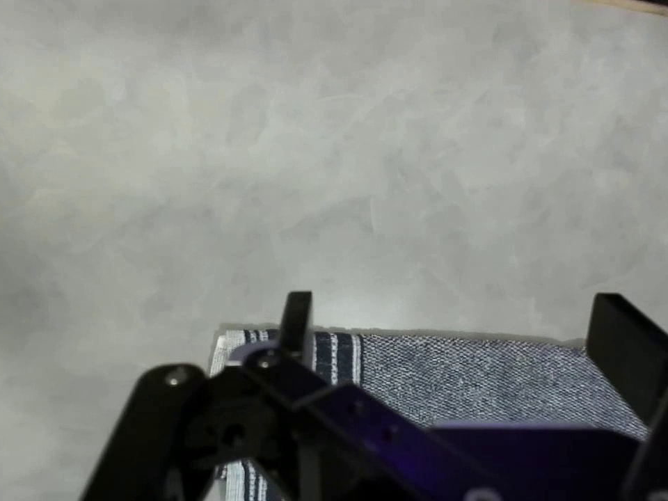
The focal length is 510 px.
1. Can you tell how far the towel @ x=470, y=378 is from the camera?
45.1 cm
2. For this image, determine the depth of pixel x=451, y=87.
43.2 cm
